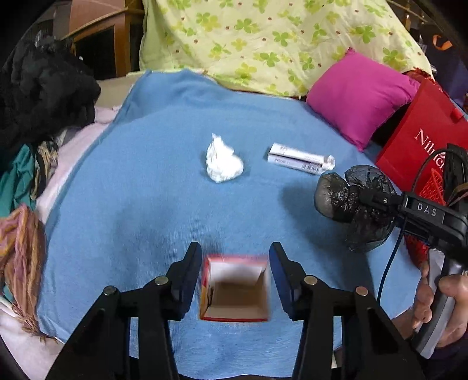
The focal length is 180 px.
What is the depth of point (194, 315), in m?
0.159
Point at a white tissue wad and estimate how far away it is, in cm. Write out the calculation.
Position in the image: (225, 165)
Edge pixels: (206, 169), (233, 149)
Apparent size = sqrt((233 - 206)**2 + (169 - 149)**2) = 34 px
True size ~ 5.5 cm
Distance from the camera = focal length * true size / apparent size = 180 * 5.5 / 34 = 29.1 cm
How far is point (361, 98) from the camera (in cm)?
37.5
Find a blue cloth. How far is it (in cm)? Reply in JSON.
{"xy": [140, 195], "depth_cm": 24.7}
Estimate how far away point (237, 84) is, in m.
0.651
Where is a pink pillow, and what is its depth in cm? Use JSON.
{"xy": [358, 93], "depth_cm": 38.0}
